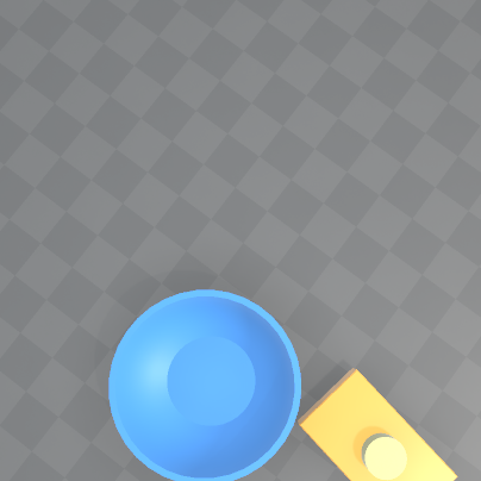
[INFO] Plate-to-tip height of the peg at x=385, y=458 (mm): 10
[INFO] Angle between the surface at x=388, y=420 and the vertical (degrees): 90
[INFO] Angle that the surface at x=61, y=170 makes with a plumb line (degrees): 90
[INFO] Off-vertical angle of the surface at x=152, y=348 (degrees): 37
